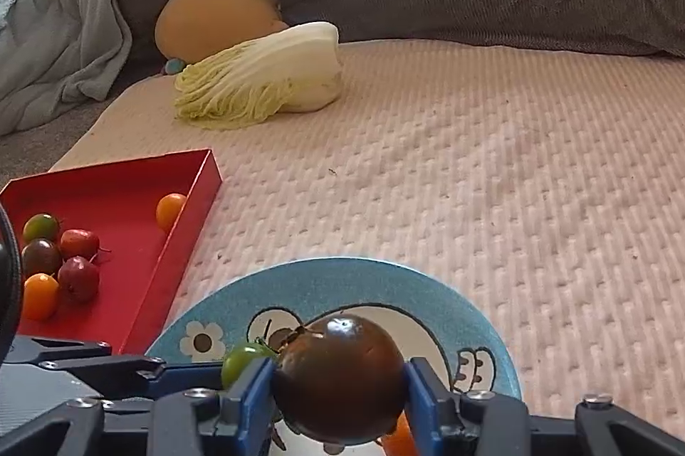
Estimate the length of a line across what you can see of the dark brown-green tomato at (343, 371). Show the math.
True span ≈ 3.4 cm
Edge pixels: (324, 442), (358, 317)
Apparent span = sqrt((358 - 324)^2 + (442 - 317)^2) = 130 px
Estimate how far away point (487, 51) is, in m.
0.544
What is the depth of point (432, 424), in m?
0.104
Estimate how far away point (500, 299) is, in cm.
29.6
